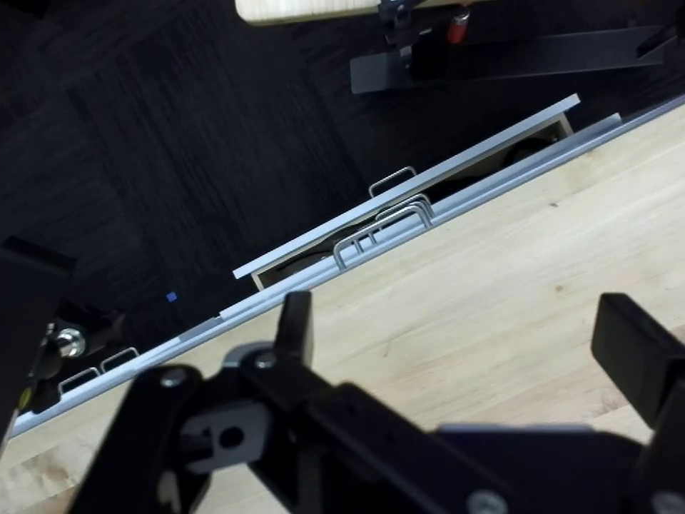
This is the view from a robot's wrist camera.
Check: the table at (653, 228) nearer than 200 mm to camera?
No
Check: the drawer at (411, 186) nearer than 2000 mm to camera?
Yes
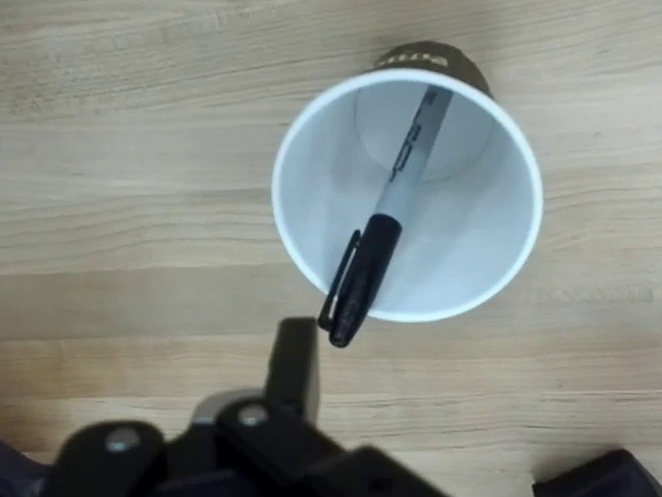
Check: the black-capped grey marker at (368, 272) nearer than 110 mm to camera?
No
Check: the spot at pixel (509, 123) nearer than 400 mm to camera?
Yes
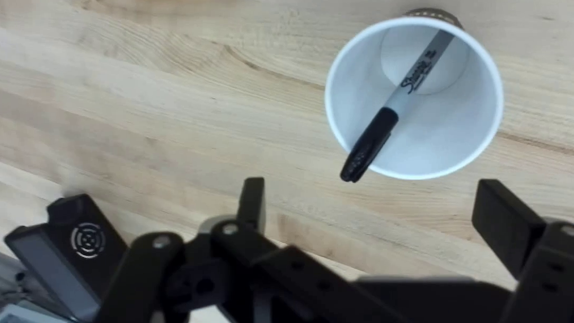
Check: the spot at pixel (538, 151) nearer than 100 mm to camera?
No
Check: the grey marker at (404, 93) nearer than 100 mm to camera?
No
